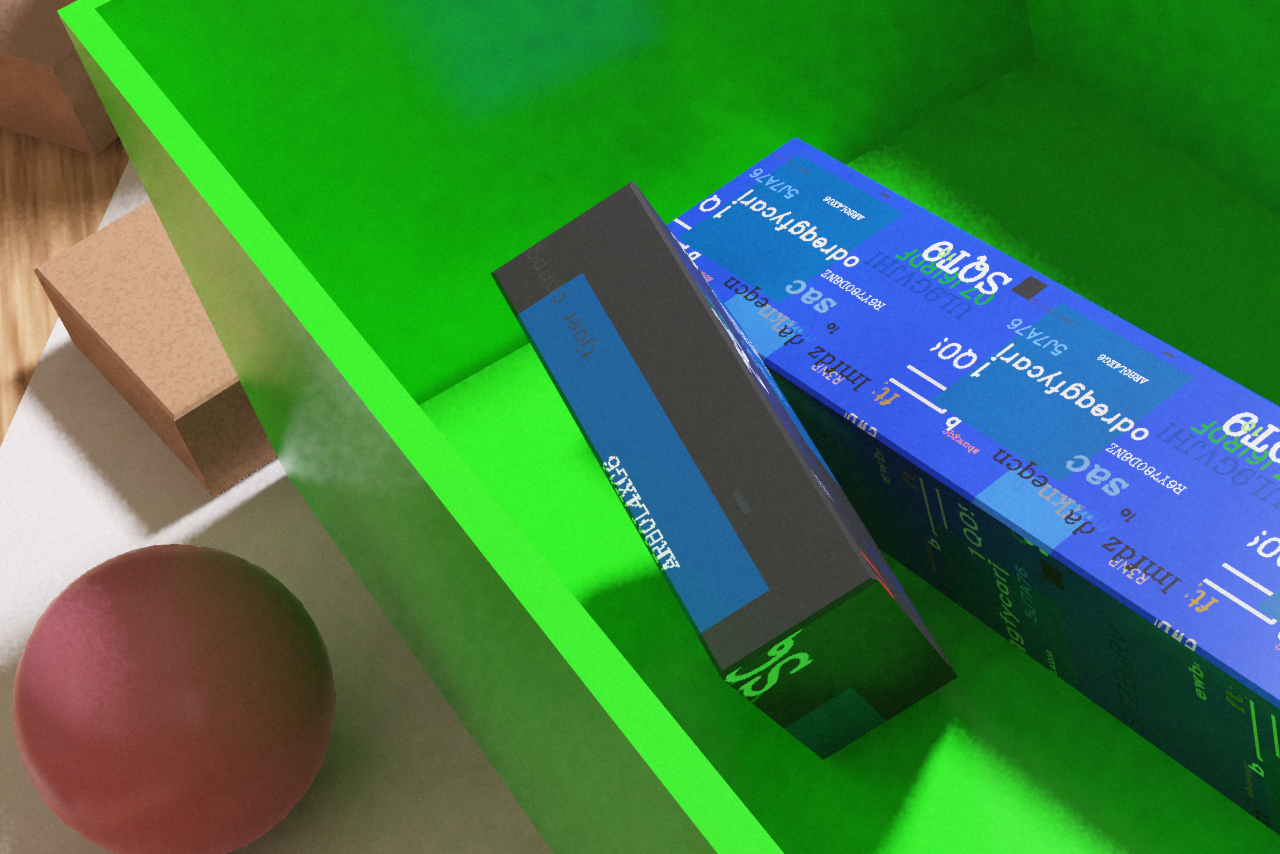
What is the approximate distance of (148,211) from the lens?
0.557 metres

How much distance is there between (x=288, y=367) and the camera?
0.398m

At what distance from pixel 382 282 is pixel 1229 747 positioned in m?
0.203

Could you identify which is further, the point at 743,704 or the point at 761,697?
the point at 743,704

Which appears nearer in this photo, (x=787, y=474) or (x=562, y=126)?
(x=787, y=474)

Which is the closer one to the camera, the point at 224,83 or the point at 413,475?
the point at 413,475

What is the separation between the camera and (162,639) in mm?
407

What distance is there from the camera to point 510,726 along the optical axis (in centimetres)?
37.9

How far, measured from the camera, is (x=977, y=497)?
403 millimetres

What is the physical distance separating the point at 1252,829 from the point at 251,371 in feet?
0.667

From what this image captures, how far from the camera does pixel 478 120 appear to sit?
485mm

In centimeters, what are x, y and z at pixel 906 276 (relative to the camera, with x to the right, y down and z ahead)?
(5.0, -2.8, 44.9)

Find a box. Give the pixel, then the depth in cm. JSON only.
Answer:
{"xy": [721, 477], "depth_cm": 36.4}

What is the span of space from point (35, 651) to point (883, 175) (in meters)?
0.218

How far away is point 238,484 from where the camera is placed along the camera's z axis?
0.516 m

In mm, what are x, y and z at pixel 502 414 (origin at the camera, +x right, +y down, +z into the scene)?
(-29, -3, 506)

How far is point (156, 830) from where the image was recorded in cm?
41.1

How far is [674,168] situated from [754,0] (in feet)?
0.130
